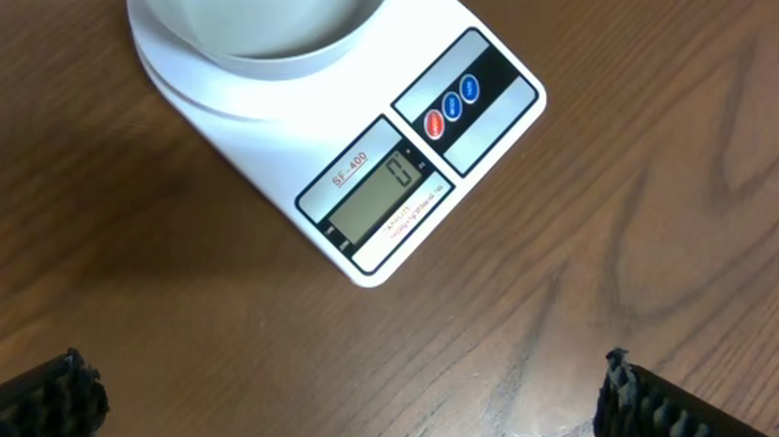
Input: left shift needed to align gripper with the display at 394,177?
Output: No.
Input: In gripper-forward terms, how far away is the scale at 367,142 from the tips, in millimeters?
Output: 189
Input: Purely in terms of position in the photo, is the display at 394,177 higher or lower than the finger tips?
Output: Higher.
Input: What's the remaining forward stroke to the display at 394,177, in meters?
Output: 0.181
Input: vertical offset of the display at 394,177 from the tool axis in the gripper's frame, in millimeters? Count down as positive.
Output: 34
